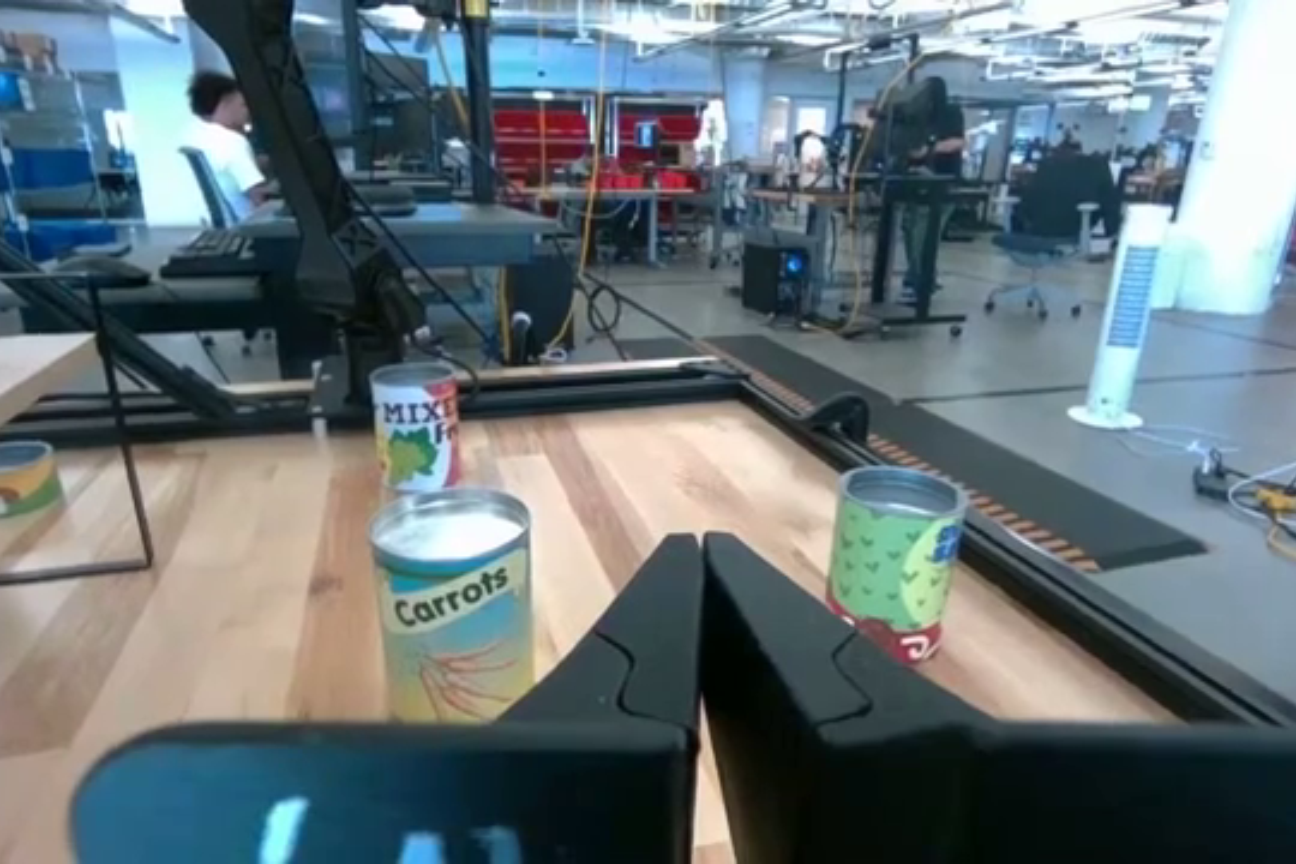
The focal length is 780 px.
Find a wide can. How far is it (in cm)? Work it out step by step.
Pixel: (447, 536)
Edge pixels: (379, 607), (528, 603)
Size in the image = sqrt((528 - 379)**2 + (607 - 603)**2) = 149 px
True size ~ 5.9 cm
Depth = focal length * true size / size in the image = 780 * 5.9 / 149 = 30.9 cm
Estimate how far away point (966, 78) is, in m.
4.982
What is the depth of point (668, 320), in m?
4.755
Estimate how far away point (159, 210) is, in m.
4.214
